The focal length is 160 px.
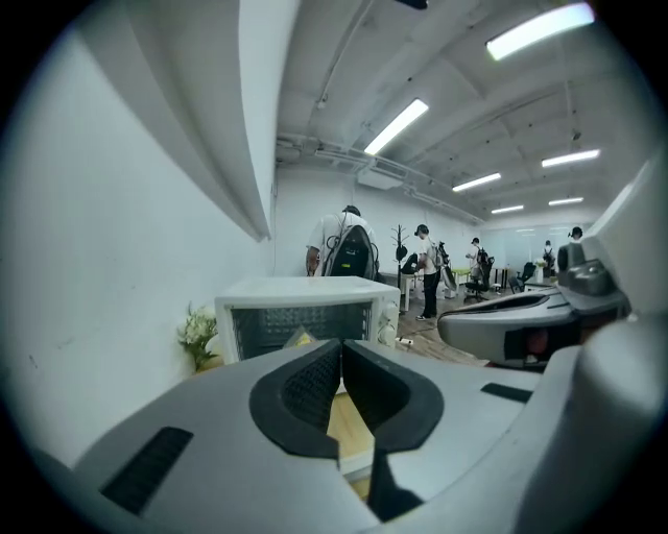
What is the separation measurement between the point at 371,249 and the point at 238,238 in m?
0.93

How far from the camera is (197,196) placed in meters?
0.41

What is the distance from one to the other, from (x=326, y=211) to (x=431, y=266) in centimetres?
234.6

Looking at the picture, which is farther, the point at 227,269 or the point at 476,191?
the point at 476,191

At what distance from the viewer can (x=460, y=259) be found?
4.69 m

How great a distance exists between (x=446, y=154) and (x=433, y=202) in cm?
154.5

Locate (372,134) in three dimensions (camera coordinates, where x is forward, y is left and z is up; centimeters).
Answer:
(224.5, -62.4, 229.0)

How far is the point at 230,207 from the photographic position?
0.79 meters

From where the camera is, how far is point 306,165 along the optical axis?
3.06 meters

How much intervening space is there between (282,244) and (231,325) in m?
2.87

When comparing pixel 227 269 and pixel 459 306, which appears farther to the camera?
pixel 459 306

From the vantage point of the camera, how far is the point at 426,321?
2410mm

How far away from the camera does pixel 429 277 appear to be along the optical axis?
2.62m

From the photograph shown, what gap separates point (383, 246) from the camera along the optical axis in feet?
12.03

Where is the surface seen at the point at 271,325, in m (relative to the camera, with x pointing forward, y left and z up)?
(0.527, 0.233, -0.222)

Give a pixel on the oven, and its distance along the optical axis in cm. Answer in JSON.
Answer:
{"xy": [304, 312], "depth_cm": 56.4}

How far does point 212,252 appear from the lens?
57.6 centimetres

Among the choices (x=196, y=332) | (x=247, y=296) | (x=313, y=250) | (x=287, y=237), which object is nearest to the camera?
(x=247, y=296)
